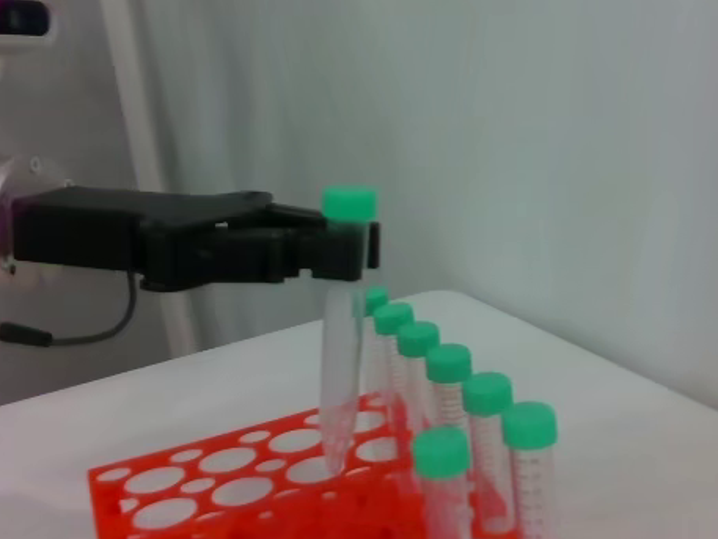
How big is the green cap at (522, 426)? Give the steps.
True size ≈ 2.0 cm
Endpoints: (503, 426), (556, 426)
Size in pixels = 556 − 503 = 53 px
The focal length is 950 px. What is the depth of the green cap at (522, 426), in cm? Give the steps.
Distance from the camera = focal length × true size ÷ size in pixels = 950 × 2.0 ÷ 53 = 35.8 cm
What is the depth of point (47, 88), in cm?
167.0
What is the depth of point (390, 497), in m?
0.45
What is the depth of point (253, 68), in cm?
120.4
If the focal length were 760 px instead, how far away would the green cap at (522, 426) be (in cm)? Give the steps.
Distance from the camera = focal length × true size ÷ size in pixels = 760 × 2.0 ÷ 53 = 28.7 cm
